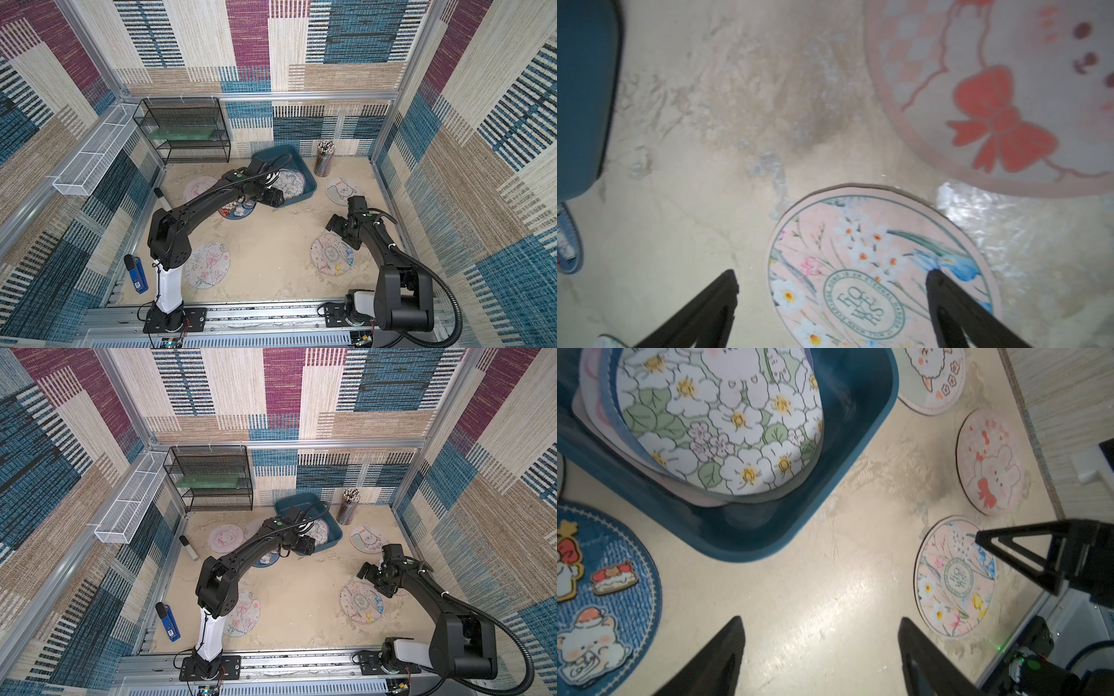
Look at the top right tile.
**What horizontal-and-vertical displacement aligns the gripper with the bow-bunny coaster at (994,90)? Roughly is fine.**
Right 8 centimetres, then up 8 centimetres.

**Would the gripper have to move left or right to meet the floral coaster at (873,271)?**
Right.

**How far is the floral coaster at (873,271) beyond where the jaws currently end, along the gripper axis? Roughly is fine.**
4 centimetres.

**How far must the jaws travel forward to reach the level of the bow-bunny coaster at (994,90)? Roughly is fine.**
5 centimetres.

